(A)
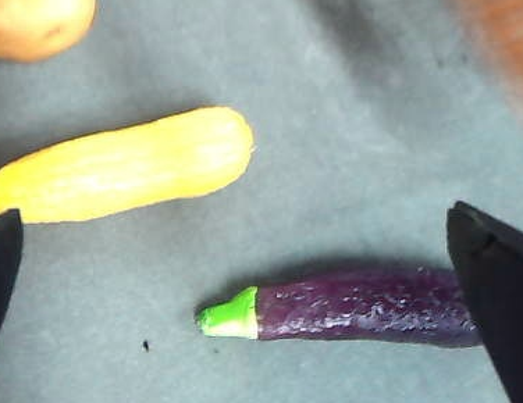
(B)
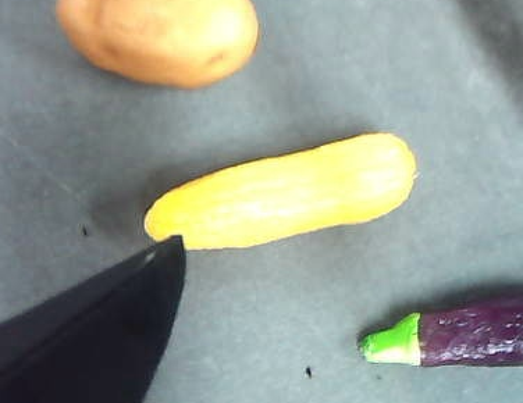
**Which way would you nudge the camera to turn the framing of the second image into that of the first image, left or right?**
Right.

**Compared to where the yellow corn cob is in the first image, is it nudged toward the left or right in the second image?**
Right.

